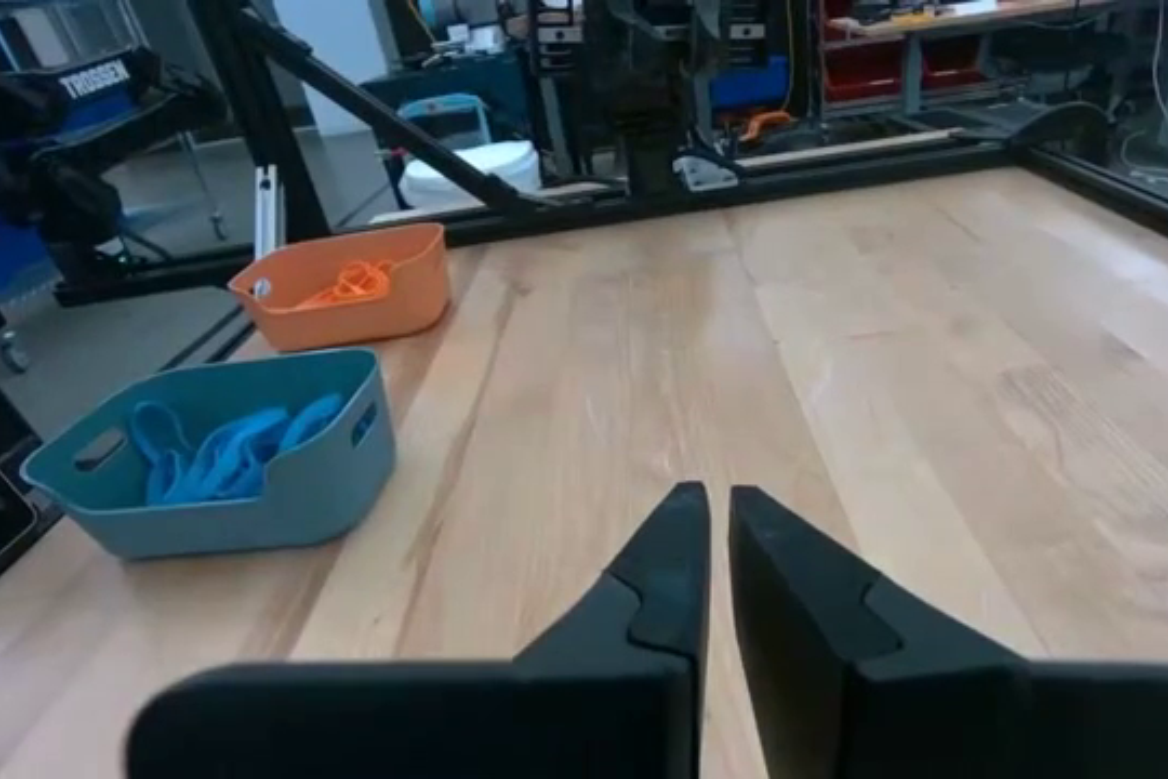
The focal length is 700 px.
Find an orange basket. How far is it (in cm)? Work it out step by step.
Position in the image: (360, 310)
Endpoints: (243, 306), (448, 274)
Size in pixels = √((448 − 243)² + (306 − 274)²) = 207 px
True size ≈ 15.0 cm
Distance from the camera = focal length × true size ÷ size in pixels = 700 × 15.0 ÷ 207 = 50.7 cm
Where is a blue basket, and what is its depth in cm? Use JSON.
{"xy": [241, 503], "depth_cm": 31.1}
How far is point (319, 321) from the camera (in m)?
0.522
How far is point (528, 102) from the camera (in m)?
2.602
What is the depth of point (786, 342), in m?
0.448
